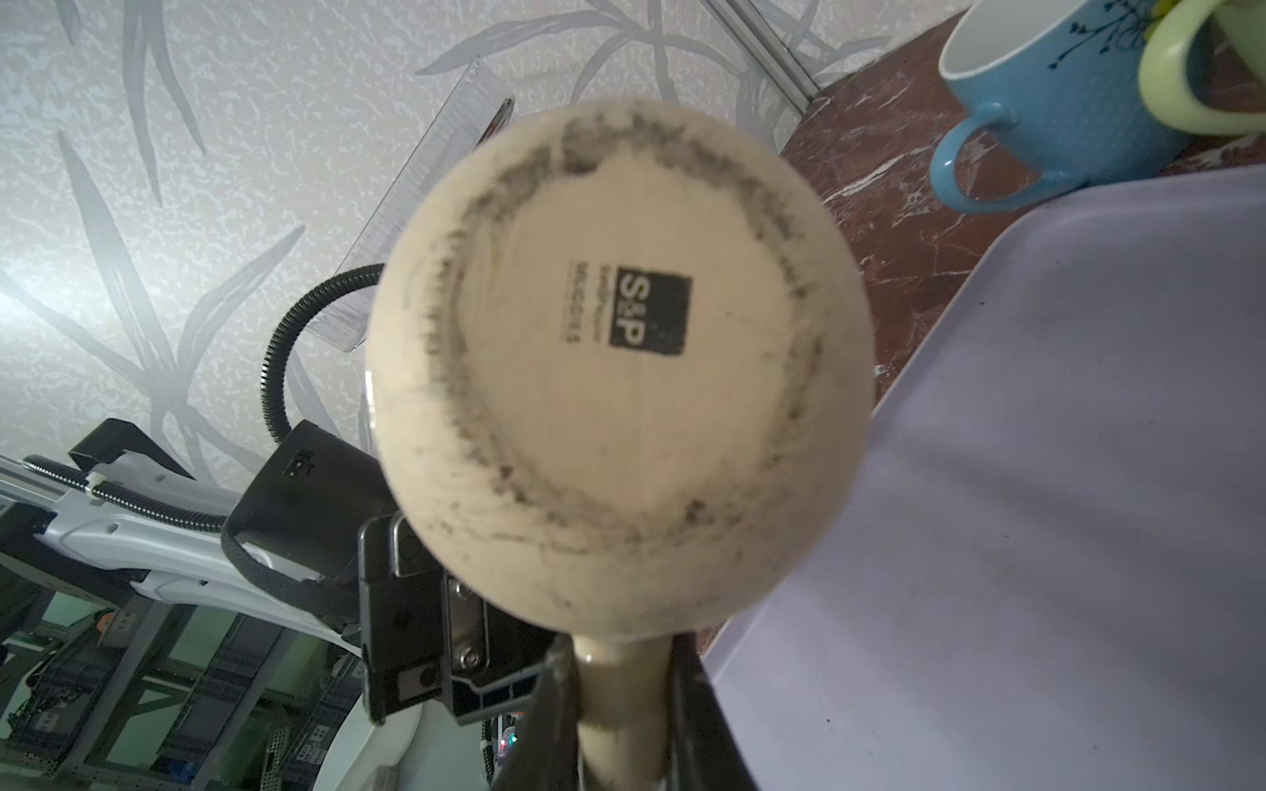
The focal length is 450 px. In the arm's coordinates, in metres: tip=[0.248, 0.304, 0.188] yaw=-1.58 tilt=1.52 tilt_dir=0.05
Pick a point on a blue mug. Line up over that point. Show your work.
Blue mug: at (1069, 89)
Where the gripper would land: below the image
Gap right in the image: about 0.204 m
Gap up in the image: about 0.182 m
Image right, in the arm's axes = (cos(yaw), sin(yaw)) = (cos(-1.58), sin(-1.58)) = (-0.009, -1.000)
Image up, in the arm's axes = (-sin(yaw), cos(yaw)) = (1.000, -0.009)
Move = gap right * image right + gap up * image up = 0.204 * (-0.009, -1.000) + 0.182 * (1.000, -0.009) = (0.180, -0.206) m
New position = tip + move = (0.248, 0.304) + (0.180, -0.206) = (0.428, 0.098) m
Distance to move = sqrt(0.180^2 + (-0.206)^2) = 0.274 m
Lined up already (within 0.02 m)? 0.274 >= 0.02, so no
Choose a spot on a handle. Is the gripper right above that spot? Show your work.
Handle: at (620, 726)
Where the gripper would land: below the image
Gap right in the image: about 0.015 m
Gap up in the image: about -0.021 m (measured in the arm's xy plane; from this camera angle, the point appears above the landing spot)
Image right, in the arm's axes = (cos(yaw), sin(yaw)) = (cos(-1.58), sin(-1.58)) = (-0.009, -1.000)
Image up, in the arm's axes = (-sin(yaw), cos(yaw)) = (1.000, -0.009)
Move = gap right * image right + gap up * image up = 0.015 * (-0.009, -1.000) + (-0.021) * (1.000, -0.009) = (-0.021, -0.015) m
New position = tip + move = (0.248, 0.304) + (-0.021, -0.015) = (0.227, 0.289) m
Distance to move = sqrt((-0.021)^2 + (-0.015)^2) = 0.026 m
Lined up (within 0.02 m)? 0.026 >= 0.02, so no
